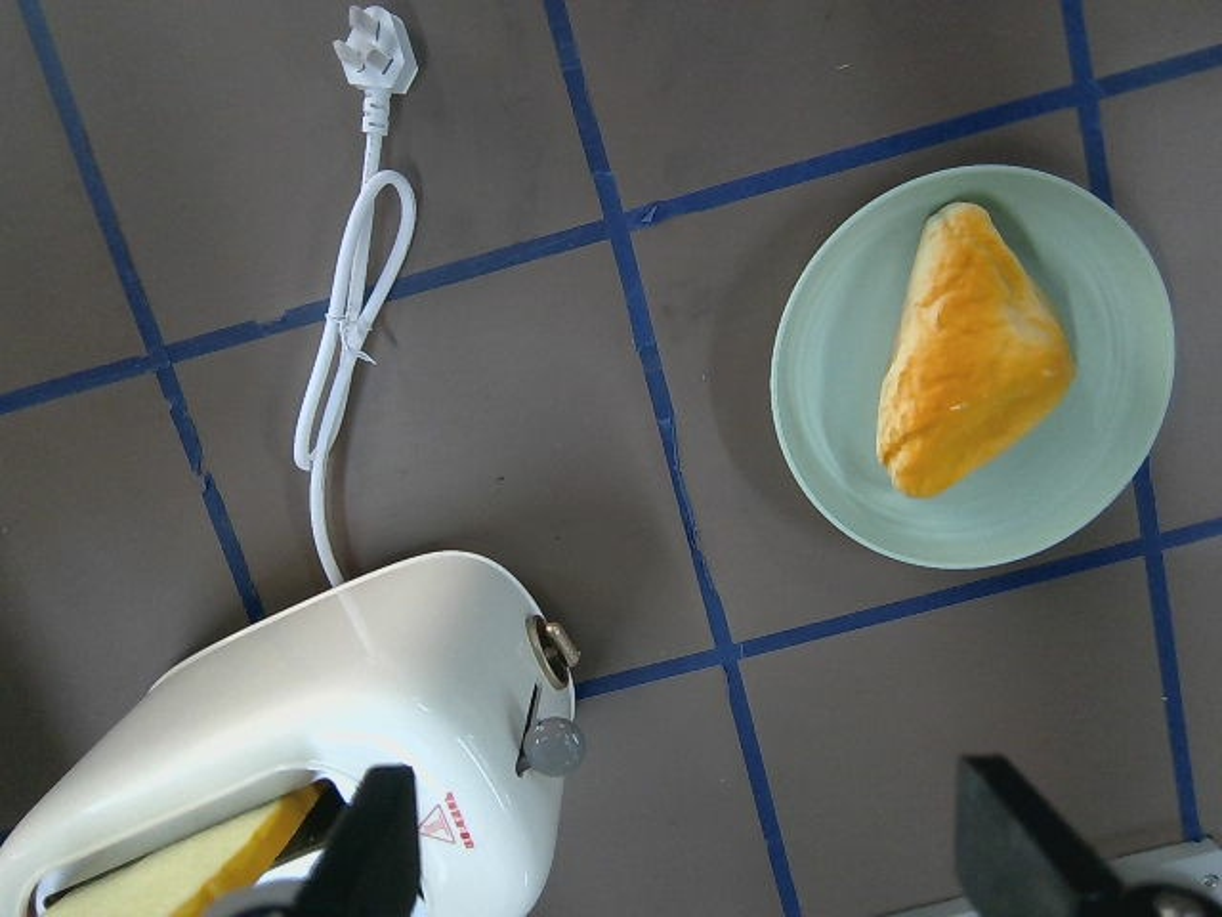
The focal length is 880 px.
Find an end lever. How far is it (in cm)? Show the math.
Pixel: (552, 746)
Endpoints: (549, 774), (556, 717)
Size in pixels = √((556 − 549)² + (774 − 717)²) = 57 px
Real size ≈ 2.2 cm
Depth = focal length × real size / size in pixels = 880 × 2.2 / 57 = 34.0 cm
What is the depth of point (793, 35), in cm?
42.7
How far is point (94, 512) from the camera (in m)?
0.475
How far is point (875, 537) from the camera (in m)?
0.463
